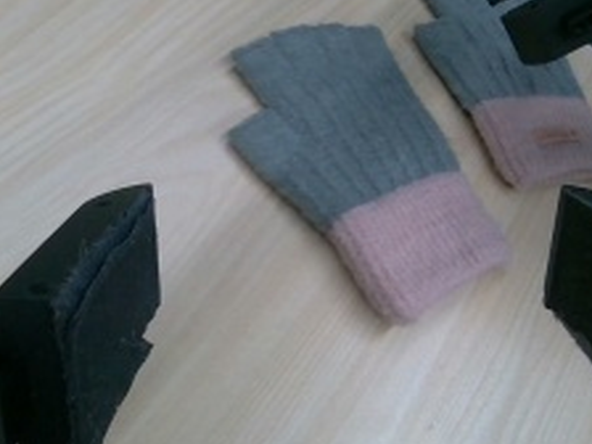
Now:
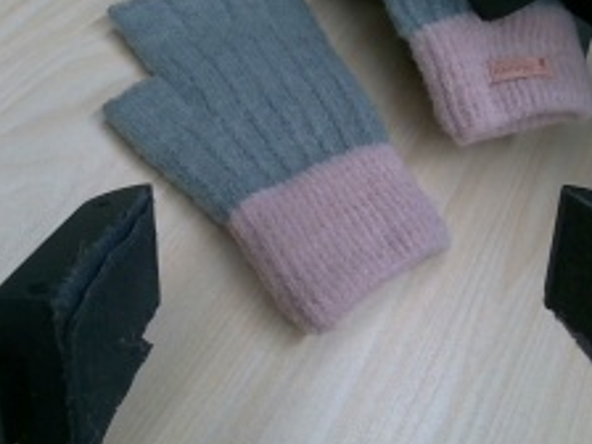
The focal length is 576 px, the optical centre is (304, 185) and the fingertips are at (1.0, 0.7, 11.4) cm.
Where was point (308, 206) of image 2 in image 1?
[396, 221]
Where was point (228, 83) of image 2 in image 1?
[328, 116]
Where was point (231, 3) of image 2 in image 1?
[328, 48]
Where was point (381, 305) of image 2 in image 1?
[453, 306]
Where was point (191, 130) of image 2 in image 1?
[299, 154]
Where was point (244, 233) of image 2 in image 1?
[345, 241]
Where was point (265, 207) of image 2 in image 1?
[362, 220]
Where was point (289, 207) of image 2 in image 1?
[381, 221]
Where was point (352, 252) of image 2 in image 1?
[431, 260]
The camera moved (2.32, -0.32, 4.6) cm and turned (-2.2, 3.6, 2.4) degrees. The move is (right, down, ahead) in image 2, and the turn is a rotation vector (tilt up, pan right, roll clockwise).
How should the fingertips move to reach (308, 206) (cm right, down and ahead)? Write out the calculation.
Match in image 1: (396, 221)
Lens distortion: small
Without the rotation = (396, 221) rotated by (2.2, -3.6, -2.4) degrees = (360, 196)
Disparity in x = 360 - 308 = 52 px
Pixels from centre = 360 - 304 = 56 px
Depth = (focal length * move right - pixels from centre * move ahead) / disparity = (576 * 2.32 - 56 * 4.6) / 52 = (1336.32 - 257.6) / 52 = 1078.72 / 52 = 20.7 cm
Right of the camera = (x - centre x) * depth / focal length = (308 - 304) * 20.7 / 576 = 0.1 cm
Down from the camera = (y - centre y) * depth / focal length = (206 - 185) * 20.7 / 576 = 0.8 cm
Offset = (right, down, depth) - fingertips = (0.1, 0.8, 20.7) - (1.0, 0.7, 11.4) = (-0.9, 0.1, 9.3) cm
If I closed now, would that point be between the fingertips? no
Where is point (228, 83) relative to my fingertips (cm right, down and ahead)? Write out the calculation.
Match in image 1: (328, 116)
Lens distortion: small
Without the rotation = (328, 116) rotated by (2.2, -3.6, -2.4) degrees = (288, 93)
Disparity in x = 288 - 228 = 60 px
Pixels from centre = 288 - 304 = -16 px
Depth = (focal length * move right - pixels from centre * move ahead) / disparity = (576 * 2.32 - (-16) * 4.6) / 60 = (1336.32 - (-73.6)) / 60 = 1409.92 / 60 = 23.5 cm
Right of the camera = (x - centre x) * depth / focal length = (228 - 304) * 23.5 / 576 = -3.1 cm
Down from the camera = (y - centre y) * depth / focal length = (83 - 185) * 23.5 / 576 = -4.2 cm
Offset = (right, down, depth) - fingertips = (-3.1, -4.2, 23.5) - (1.0, 0.7, 11.4) = (-4.1, -4.9, 12.1) cm
If I closed now, would that point be between the fingertips? no
